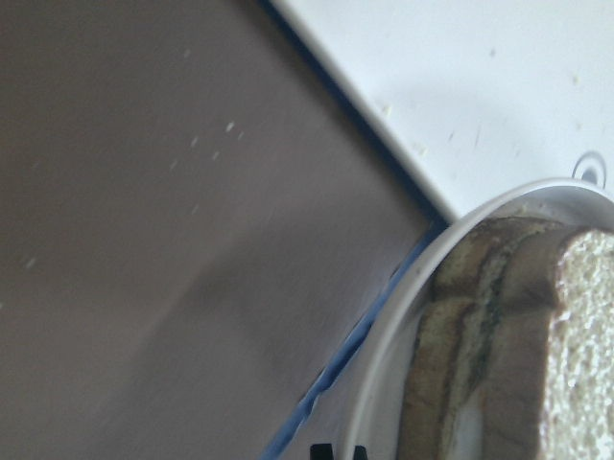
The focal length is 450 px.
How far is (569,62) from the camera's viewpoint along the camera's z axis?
0.266 metres

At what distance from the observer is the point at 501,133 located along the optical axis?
248 mm

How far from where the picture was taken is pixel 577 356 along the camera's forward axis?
14.5 centimetres

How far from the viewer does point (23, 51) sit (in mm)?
149

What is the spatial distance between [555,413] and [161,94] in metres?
0.175

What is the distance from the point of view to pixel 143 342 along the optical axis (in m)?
0.180

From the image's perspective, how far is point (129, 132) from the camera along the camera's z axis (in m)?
0.167

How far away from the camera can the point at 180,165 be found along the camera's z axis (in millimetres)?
177

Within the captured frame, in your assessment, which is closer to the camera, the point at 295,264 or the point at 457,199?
the point at 295,264

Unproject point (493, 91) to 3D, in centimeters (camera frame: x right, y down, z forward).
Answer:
(10.1, -7.7, 24.2)

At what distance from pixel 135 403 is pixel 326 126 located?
0.144 m

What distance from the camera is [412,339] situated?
0.574ft

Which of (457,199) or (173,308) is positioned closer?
(173,308)

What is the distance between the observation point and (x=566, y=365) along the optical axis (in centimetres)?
14.2

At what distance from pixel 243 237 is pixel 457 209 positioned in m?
0.121

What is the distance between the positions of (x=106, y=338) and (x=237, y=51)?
125mm

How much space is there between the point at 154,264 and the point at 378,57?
0.136 m

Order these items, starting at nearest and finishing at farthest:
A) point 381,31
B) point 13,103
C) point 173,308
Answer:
1. point 13,103
2. point 173,308
3. point 381,31

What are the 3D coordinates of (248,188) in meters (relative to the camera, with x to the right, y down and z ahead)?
(-0.025, -0.019, 0.191)

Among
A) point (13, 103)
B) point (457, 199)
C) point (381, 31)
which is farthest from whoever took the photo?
point (457, 199)

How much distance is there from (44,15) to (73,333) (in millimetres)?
113

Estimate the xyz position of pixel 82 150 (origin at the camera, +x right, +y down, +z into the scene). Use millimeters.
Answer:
(-81, -30, 161)

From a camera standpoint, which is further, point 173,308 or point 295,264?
point 295,264
